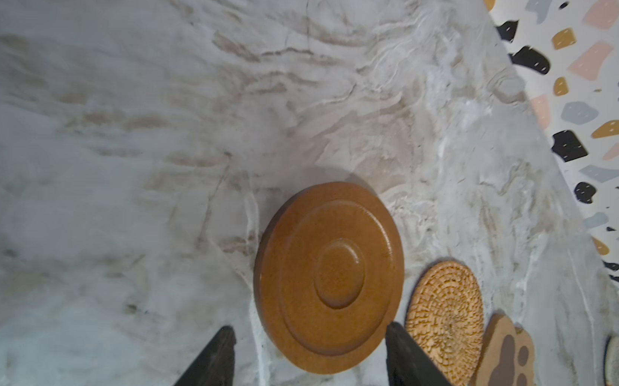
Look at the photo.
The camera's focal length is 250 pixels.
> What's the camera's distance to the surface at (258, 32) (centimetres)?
It's about 15.4 centimetres away.
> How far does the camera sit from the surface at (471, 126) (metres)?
0.264 metres from the camera.
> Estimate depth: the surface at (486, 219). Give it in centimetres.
26.6 centimetres or so.
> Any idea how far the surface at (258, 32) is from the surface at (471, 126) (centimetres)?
Looks like 22.8 centimetres.
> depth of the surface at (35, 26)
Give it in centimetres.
I'd say 10.7 centimetres.
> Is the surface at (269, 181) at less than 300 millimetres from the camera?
Yes.
